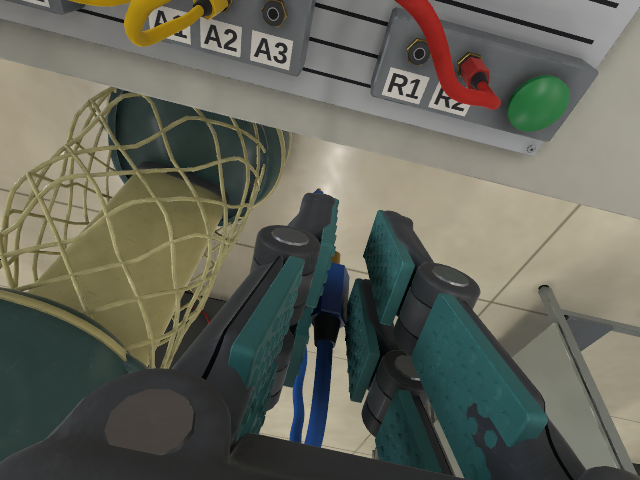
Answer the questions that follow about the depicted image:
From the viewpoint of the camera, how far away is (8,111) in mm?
1312

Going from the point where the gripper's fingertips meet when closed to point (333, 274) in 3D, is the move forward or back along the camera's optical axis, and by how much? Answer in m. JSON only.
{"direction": "forward", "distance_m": 0.024}

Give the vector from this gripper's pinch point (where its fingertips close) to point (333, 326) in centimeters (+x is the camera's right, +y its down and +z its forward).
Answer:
(-0.3, 1.8, 0.9)

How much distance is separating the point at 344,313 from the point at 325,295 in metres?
0.010

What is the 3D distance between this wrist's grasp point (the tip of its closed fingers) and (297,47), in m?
0.225

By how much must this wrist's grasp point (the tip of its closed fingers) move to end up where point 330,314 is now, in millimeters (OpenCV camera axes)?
(-4, 13, 11)

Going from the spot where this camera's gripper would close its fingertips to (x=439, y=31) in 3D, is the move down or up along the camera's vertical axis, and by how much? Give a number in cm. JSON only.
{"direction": "up", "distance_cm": 8.3}

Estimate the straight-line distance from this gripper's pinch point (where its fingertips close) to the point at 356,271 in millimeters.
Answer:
1569

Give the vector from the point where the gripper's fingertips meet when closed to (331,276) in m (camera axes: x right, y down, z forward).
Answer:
(-0.003, 0.000, 0.023)

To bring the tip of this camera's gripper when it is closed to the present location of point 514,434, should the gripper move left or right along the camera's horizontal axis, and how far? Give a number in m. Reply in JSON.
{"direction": "right", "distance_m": 0.021}

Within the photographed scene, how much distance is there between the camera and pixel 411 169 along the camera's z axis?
128.7 cm

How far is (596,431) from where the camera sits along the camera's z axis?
3.843 ft

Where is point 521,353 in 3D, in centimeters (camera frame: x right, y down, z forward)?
(90.3, 50.8, 160.7)

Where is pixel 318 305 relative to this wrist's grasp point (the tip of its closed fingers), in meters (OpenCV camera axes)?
(-0.008, 0.010, 0.013)

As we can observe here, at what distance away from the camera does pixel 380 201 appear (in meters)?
1.397

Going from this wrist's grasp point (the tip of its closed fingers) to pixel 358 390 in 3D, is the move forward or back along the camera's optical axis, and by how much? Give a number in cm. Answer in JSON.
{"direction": "back", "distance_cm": 1.8}

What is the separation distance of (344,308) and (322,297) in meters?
0.010

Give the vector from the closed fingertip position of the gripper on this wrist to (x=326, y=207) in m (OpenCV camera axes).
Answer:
(-0.006, -0.026, -0.011)

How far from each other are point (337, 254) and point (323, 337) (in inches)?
1.77

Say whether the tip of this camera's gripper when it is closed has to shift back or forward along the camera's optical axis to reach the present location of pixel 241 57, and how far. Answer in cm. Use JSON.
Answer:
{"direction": "forward", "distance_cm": 16.0}
